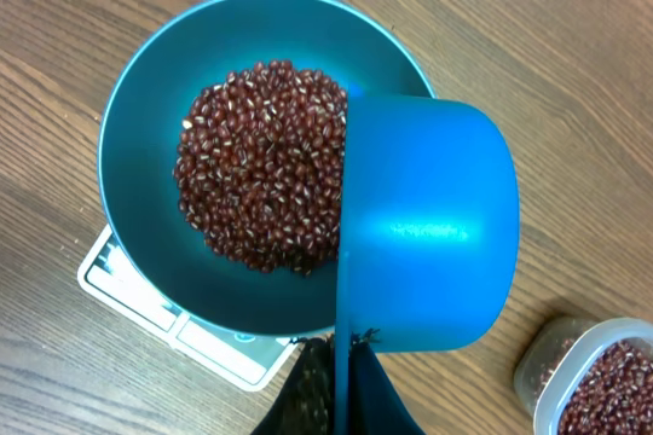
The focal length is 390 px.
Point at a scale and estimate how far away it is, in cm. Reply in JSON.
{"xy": [242, 357], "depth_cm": 27.7}
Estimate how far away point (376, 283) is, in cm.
9.7
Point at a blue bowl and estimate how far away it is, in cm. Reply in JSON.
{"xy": [227, 34], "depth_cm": 20.1}
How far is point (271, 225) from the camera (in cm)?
23.7
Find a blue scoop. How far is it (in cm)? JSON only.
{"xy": [429, 219], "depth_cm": 9.7}
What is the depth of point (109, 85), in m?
0.268
